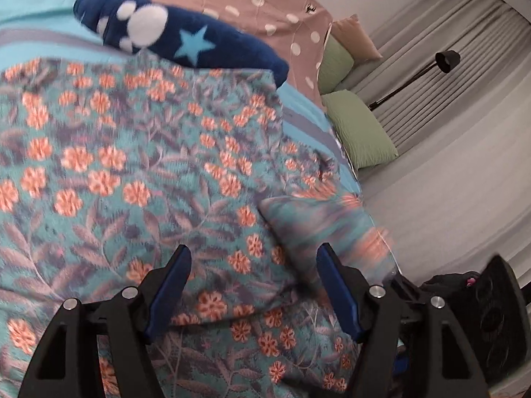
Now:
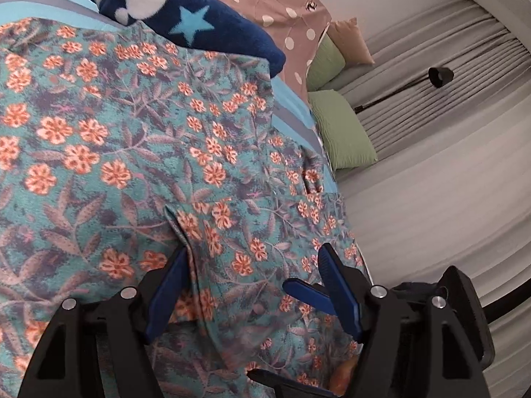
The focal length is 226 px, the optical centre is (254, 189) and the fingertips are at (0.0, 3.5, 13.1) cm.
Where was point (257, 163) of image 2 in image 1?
[272, 171]
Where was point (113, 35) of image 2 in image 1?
[119, 67]
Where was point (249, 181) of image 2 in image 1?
[264, 189]
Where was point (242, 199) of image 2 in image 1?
[259, 207]
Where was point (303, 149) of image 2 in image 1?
[317, 153]
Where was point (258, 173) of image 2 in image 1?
[273, 181]
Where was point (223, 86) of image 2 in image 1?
[232, 101]
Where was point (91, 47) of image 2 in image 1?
[101, 80]
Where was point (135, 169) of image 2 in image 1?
[154, 188]
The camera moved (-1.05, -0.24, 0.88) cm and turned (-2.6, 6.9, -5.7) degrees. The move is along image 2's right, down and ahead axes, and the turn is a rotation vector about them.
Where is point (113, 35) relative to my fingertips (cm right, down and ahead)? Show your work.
Same point in image 1: (119, 67)
Lens distortion: too large to triangulate
Depth by eye ≈ 13.7 cm
Right of the camera ≈ -12.7 cm
Down from the camera ≈ -13.9 cm
Offset = (right, down, depth) − fingertips = (-12.7, -13.9, 13.7) − (0.0, 3.5, 13.1) = (-12.7, -17.4, 0.6) cm
If I closed now, would that point be between the fingertips? no
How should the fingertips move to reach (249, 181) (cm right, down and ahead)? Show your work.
Same point in image 1: (264, 189)
Lens distortion: small
With the camera's turn undone = (264, 189) rotated by (2.6, -6.9, 5.7) degrees = (237, 178)
Parallax in x = 237 − 249 = -12 px
Pixels from centre = 237 − 254 = -17 px
Depth = (focal length × move right − pixels from centre × move ahead) / parallax = (226 × (-1.05) − (-17) × 0.88) / (-12) = (-237.3 − (-14.96)) / (-12) = -222.34 / (-12) = 18.5 cm
Right of the camera = (x − centre x) × depth / focal length = (249 − 254) × 18.5 / 226 = -0.4 cm
Down from the camera = (y − centre y) × depth / focal length = (181 − 189) × 18.5 / 226 = -0.7 cm
Offset = (right, down, depth) − fingertips = (-0.4, -0.7, 18.5) − (0.0, 3.5, 13.1) = (-0.4, -4.2, 5.4) cm
If I closed now, would that point be between the fingertips? no
